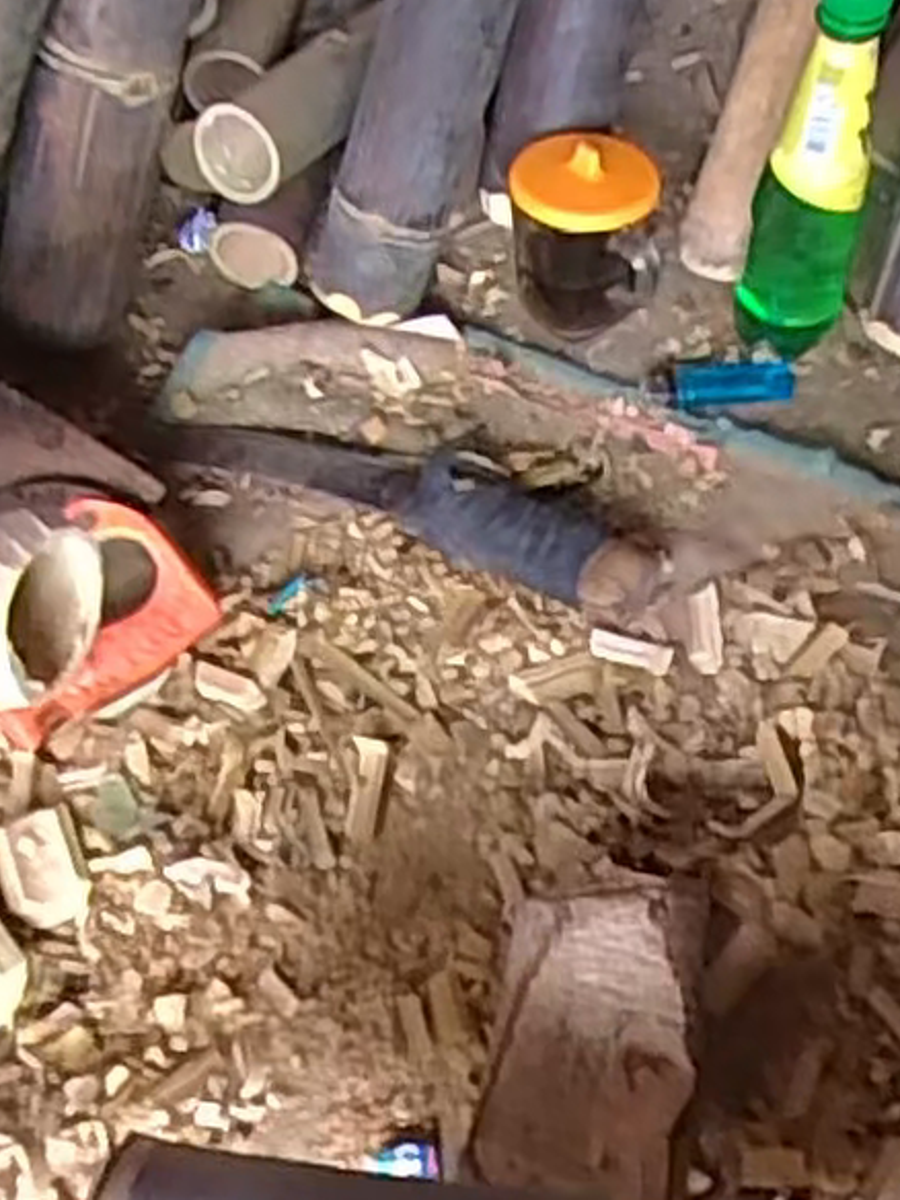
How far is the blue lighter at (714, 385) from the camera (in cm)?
77.4
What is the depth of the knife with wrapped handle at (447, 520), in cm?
72.0
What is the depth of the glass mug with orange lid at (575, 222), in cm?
79.0
